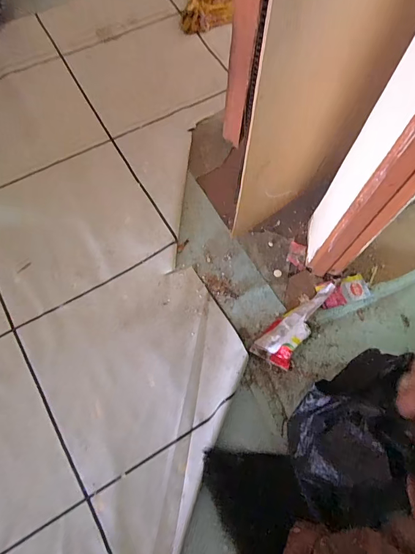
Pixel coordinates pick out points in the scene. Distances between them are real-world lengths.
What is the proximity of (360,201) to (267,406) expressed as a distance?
337mm

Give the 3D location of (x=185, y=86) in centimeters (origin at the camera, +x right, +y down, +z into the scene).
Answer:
(-5.2, -44.0, 80.7)

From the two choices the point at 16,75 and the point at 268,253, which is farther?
the point at 16,75

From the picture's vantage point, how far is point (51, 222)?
663 mm

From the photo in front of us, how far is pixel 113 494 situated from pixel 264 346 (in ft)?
1.006

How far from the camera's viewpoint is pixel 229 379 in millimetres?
550

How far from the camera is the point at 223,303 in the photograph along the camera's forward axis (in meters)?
0.613

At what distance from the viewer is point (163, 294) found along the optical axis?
616mm

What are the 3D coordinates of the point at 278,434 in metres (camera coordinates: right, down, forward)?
(0.110, 0.243, 0.540)

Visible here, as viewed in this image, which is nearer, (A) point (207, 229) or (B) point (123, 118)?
(A) point (207, 229)

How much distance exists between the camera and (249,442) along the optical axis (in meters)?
0.529

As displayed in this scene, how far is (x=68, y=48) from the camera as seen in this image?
2.774 feet

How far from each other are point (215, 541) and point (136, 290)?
39.4 centimetres

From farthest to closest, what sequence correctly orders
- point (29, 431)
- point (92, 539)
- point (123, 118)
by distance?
point (123, 118), point (29, 431), point (92, 539)

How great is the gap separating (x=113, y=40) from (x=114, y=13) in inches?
3.68

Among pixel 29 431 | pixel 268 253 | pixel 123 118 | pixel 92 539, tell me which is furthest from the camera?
pixel 123 118

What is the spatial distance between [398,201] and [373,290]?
24.9 centimetres

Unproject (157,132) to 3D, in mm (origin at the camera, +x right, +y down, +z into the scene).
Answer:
(-109, -313, 753)

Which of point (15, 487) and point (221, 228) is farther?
point (221, 228)

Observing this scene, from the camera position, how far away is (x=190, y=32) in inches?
34.30

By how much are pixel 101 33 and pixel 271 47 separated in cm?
76.8

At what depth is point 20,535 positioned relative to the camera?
481 mm

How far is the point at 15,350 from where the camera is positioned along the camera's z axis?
58.1 centimetres
